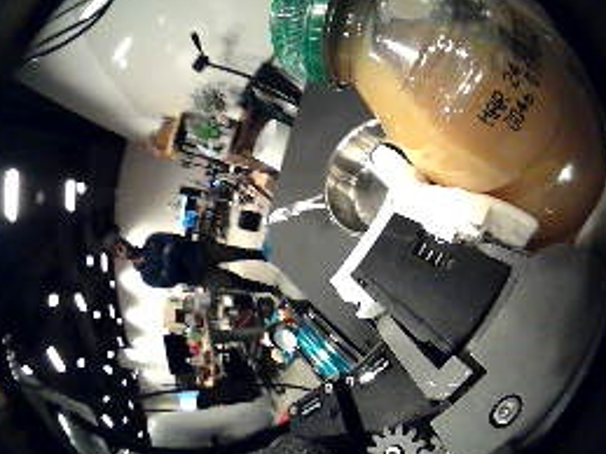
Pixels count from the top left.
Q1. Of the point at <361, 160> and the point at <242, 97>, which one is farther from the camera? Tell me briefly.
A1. the point at <242, 97>

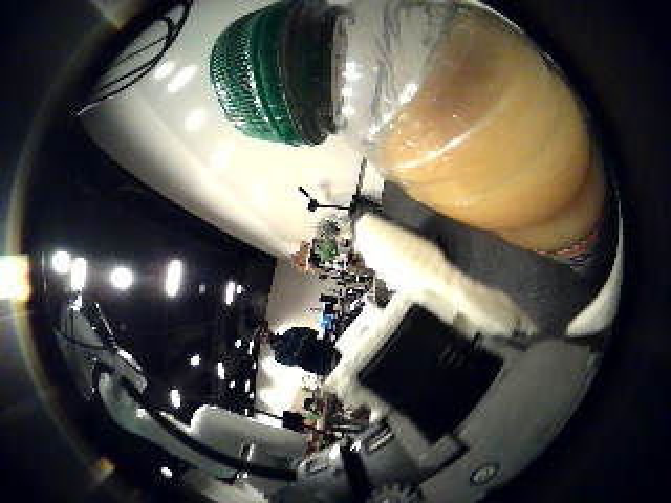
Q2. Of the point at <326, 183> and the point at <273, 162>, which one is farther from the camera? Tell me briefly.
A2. the point at <326, 183>

